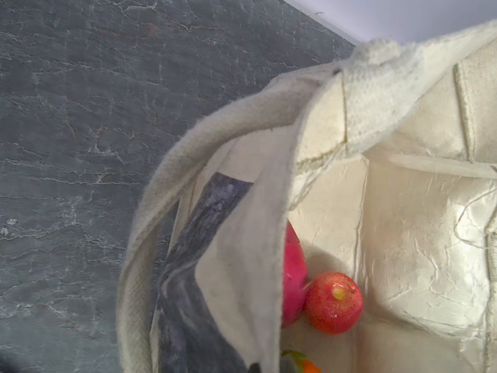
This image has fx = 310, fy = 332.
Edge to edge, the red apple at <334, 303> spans 6 centimeters.
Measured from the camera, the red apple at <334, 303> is 31 centimeters away.
